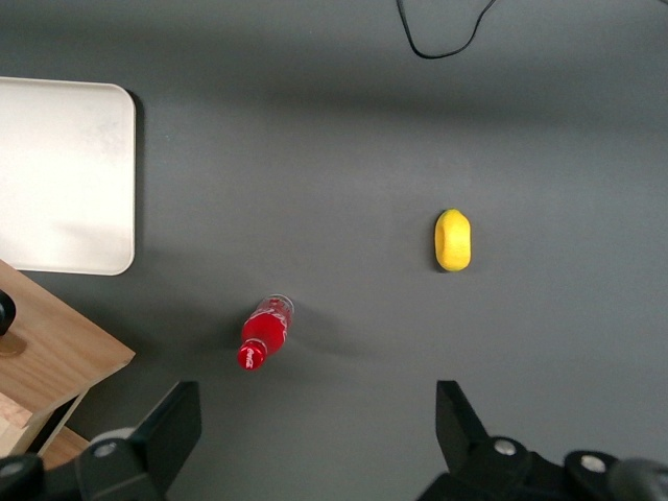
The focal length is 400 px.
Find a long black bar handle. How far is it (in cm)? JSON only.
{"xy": [7, 308], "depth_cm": 32.6}
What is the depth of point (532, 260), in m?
0.597
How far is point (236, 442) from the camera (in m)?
0.622
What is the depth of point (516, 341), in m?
0.609
